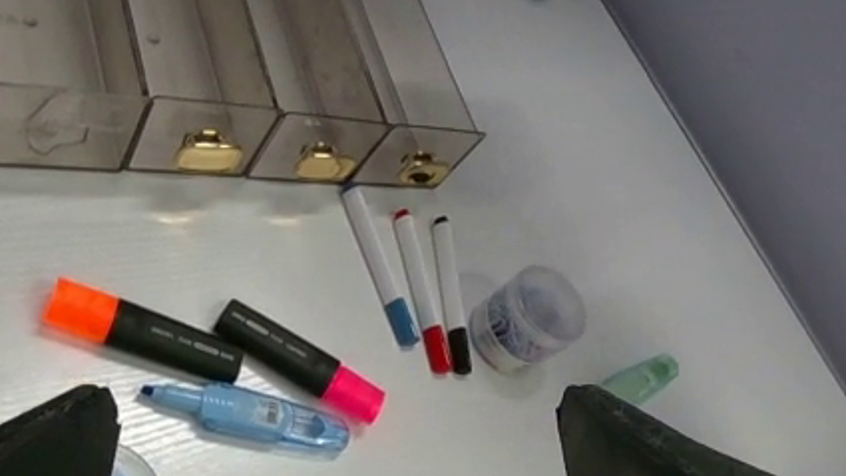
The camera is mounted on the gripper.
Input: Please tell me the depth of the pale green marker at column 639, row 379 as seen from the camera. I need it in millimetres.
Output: 584
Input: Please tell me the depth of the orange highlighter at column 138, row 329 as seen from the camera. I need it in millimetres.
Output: 401
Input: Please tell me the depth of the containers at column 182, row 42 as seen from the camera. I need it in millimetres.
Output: 531
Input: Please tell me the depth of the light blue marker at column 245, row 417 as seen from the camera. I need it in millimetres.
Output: 411
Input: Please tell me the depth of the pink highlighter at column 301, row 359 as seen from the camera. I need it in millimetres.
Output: 441
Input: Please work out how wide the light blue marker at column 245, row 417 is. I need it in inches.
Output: 1.0
